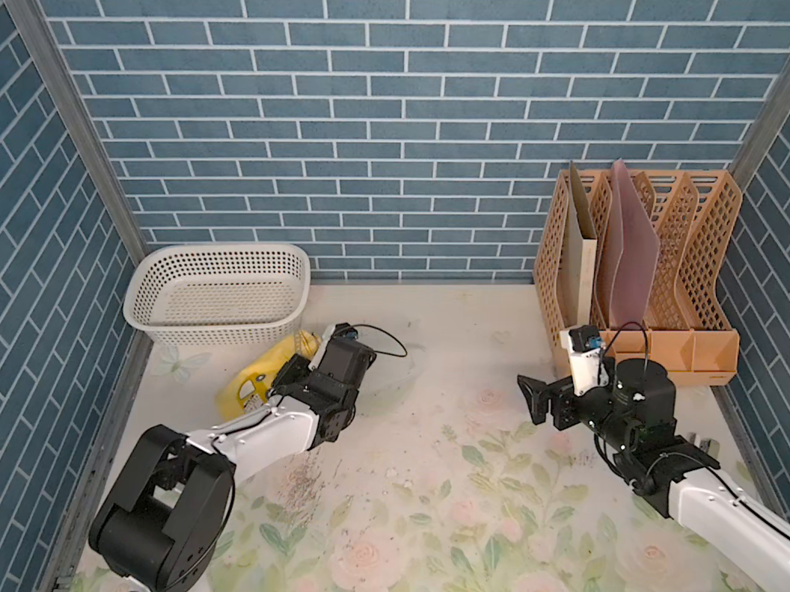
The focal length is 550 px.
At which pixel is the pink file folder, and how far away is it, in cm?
(629, 244), 93.7 cm
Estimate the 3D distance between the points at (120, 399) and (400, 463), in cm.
57.3
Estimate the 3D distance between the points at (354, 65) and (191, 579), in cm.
78.3
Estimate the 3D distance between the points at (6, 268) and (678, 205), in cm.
115.7
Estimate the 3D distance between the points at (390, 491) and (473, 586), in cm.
19.6
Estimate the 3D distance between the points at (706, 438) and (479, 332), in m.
0.46
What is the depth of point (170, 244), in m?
1.18
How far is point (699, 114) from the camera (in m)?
0.97
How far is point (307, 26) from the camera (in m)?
0.85
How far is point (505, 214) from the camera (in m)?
1.14
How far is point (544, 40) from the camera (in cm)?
87.3
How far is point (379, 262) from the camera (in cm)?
123.4
